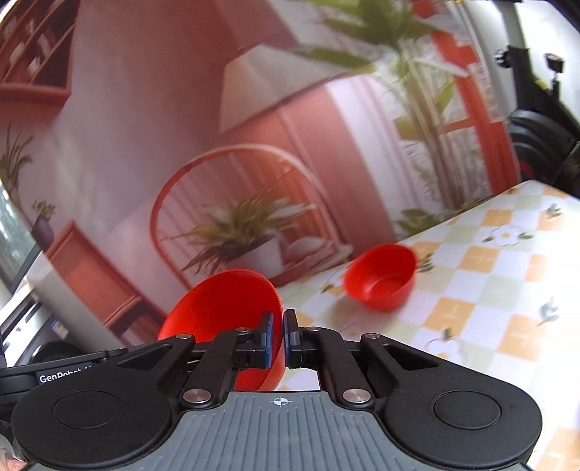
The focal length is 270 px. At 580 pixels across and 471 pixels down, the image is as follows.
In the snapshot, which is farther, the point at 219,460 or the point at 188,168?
the point at 188,168

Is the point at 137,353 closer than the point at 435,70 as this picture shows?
Yes

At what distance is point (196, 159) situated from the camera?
507 millimetres

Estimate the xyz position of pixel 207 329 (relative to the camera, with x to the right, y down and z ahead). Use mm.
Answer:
(-54, 58, 193)

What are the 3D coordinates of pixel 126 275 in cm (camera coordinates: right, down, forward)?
(-40.7, 6.1, 64.4)

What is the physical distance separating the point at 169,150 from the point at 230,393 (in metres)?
0.539

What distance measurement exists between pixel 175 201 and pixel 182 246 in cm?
11.5

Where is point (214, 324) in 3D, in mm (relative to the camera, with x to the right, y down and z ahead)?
(-48, 54, 194)

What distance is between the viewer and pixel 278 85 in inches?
17.34

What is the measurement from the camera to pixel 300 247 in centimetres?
63.4

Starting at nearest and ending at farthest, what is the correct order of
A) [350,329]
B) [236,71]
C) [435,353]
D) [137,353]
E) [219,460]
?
[219,460]
[137,353]
[435,353]
[350,329]
[236,71]

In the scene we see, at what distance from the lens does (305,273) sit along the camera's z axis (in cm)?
65.4

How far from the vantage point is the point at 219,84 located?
0.433m

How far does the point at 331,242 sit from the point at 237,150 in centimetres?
29.7

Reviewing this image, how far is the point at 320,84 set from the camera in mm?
441

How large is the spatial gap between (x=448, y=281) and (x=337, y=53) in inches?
17.75

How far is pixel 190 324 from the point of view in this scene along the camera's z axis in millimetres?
192

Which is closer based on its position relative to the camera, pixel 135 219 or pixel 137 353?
pixel 137 353

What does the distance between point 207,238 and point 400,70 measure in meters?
0.566

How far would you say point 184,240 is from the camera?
60.6cm

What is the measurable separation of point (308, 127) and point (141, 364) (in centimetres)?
50.8

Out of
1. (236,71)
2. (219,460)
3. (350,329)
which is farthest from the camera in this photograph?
(236,71)

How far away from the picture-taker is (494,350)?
21.3 cm
